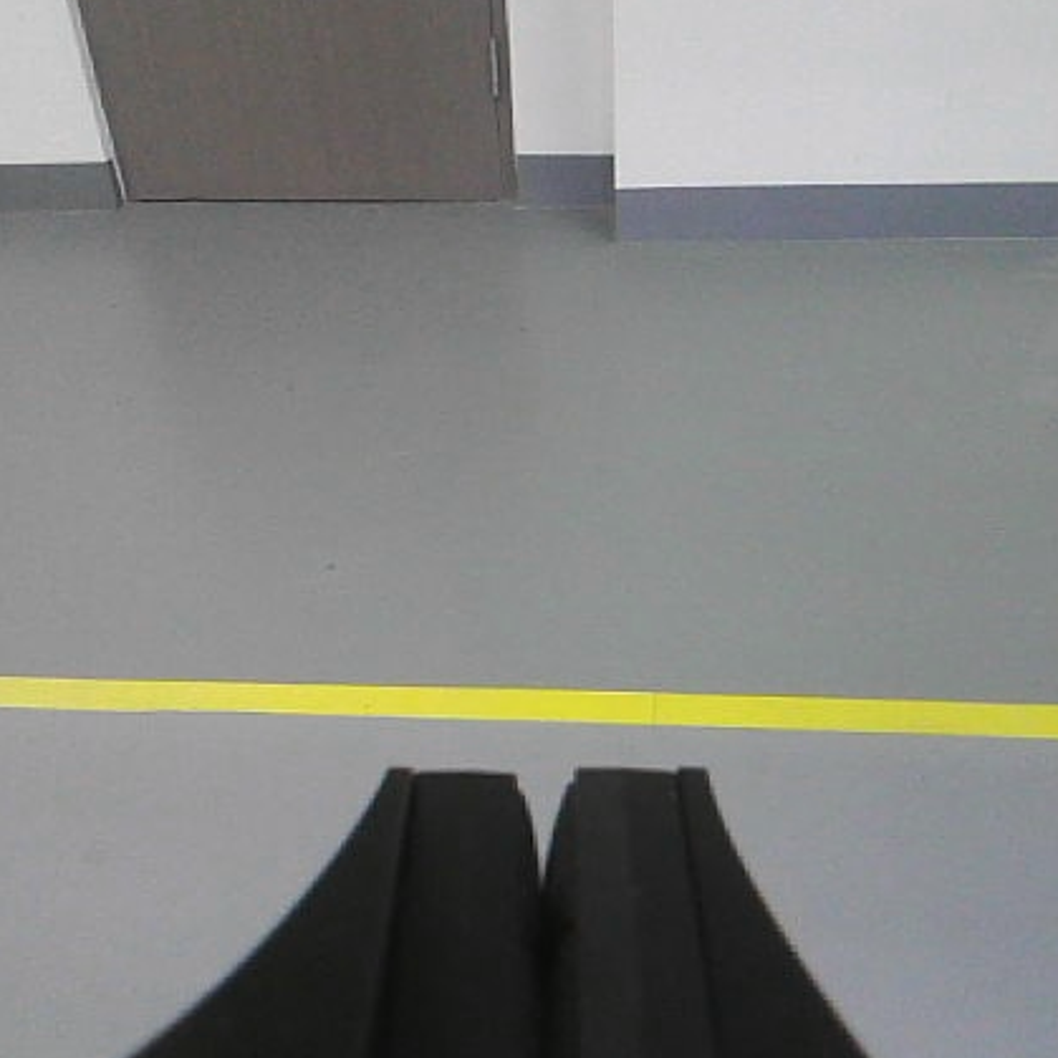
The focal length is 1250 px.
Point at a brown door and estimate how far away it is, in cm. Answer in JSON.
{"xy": [291, 92], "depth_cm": 271.5}
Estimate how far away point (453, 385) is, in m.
2.074
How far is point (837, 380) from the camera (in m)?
2.008
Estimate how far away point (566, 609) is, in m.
1.554
